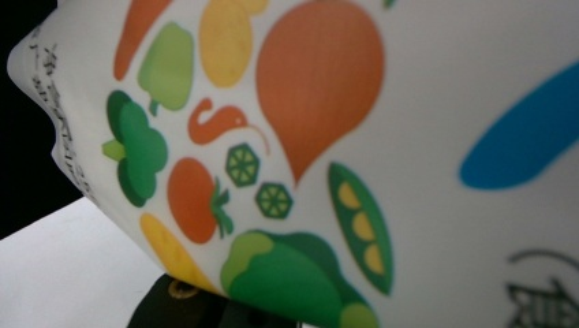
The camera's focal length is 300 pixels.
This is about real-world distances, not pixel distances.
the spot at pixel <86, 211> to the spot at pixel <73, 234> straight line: 3.3 cm.
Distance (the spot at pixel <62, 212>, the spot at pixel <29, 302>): 12.0 cm.
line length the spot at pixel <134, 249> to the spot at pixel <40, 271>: 8.5 cm.
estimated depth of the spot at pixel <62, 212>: 32.0 cm.
